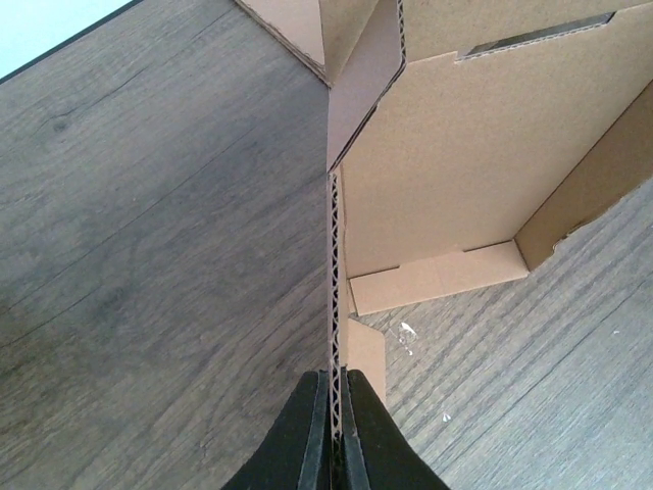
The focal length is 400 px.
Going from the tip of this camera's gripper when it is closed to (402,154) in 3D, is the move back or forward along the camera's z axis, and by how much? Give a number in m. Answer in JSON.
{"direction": "forward", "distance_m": 0.066}

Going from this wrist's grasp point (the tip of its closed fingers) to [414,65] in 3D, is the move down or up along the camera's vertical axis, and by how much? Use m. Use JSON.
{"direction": "up", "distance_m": 0.089}

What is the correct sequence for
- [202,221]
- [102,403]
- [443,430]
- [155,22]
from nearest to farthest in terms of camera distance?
1. [443,430]
2. [102,403]
3. [202,221]
4. [155,22]

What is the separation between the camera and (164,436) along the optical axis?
273mm

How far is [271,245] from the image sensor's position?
0.32 metres

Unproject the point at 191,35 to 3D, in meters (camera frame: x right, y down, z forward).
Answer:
(-0.143, -0.219, 0.407)

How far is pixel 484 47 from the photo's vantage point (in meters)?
0.12

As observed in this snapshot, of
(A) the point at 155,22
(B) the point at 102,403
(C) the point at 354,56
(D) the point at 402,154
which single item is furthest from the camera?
(A) the point at 155,22

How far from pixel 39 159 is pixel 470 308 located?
15.69 inches

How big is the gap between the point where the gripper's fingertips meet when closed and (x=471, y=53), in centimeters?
10.5

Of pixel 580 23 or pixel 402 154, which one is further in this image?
pixel 402 154

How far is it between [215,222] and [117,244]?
3.28 inches

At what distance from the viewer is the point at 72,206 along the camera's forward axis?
0.34 m

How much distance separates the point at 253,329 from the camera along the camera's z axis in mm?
295

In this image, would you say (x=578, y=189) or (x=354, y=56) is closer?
(x=354, y=56)

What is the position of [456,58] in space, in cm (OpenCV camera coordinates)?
(3.8, -5.7, 11.9)

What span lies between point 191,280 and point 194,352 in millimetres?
56

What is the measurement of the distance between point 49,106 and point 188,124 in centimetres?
14.8

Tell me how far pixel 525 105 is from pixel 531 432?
8.39 inches

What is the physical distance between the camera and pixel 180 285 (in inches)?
12.25

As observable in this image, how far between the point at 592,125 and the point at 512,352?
6.52 inches

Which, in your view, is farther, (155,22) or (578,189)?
(155,22)

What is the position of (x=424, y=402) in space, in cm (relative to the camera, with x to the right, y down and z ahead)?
(6.4, 10.4, 26.9)

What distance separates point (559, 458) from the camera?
25.1 centimetres

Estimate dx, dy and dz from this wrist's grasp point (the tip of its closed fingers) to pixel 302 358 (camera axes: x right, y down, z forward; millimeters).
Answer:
(-21, 44, 190)

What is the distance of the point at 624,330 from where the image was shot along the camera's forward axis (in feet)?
0.90

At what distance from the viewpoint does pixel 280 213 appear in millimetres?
327
